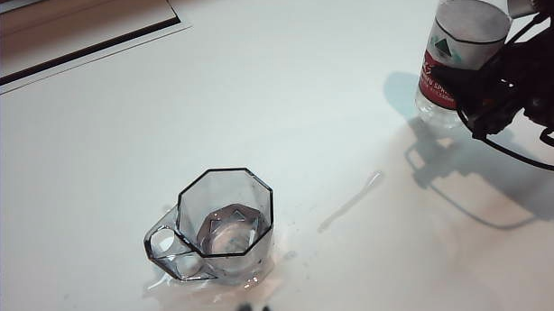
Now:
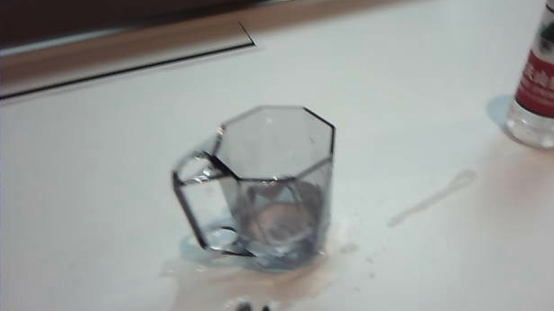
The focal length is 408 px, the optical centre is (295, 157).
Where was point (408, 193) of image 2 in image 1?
[333, 196]
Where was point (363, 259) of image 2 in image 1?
[301, 263]
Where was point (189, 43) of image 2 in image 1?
[108, 21]
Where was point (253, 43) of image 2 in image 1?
[177, 18]
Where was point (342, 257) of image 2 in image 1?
[285, 264]
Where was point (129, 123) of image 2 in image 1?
[72, 136]
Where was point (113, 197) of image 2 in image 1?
[80, 226]
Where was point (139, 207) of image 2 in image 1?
[108, 234]
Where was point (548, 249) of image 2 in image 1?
[432, 238]
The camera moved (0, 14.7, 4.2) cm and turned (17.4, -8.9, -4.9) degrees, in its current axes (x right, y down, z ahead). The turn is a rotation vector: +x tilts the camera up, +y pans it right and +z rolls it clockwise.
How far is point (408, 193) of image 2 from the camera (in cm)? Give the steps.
Same point in image 1: (333, 196)
Lens distortion: small
Without the rotation = (333, 196) rotated by (-17.4, 8.9, 4.9) degrees = (395, 339)
Shift in y = 339 - 193 = 146 px
Pixels from centre = 339 - 157 = 182 px
Depth = (focal length · move down - pixels from centre · move ahead) / shift = (408 · 14.7 - 182 · 4.2) / 146 = (5997.6 - 764.4) / 146 = 5233.2 / 146 = 35.8 cm
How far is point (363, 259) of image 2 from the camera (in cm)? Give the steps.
Same point in image 1: (301, 263)
Lens distortion: small
Without the rotation = (301, 263) rotated by (-17.4, 8.9, 4.9) degrees = (354, 418)
Shift in y = 418 - 259 = 159 px
Pixels from centre = 418 - 157 = 261 px
Depth = (focal length · move down - pixels from centre · move ahead) / shift = (408 · 14.7 - 261 · 4.2) / 159 = (5997.6 - 1096.2) / 159 = 4901.4 / 159 = 30.8 cm
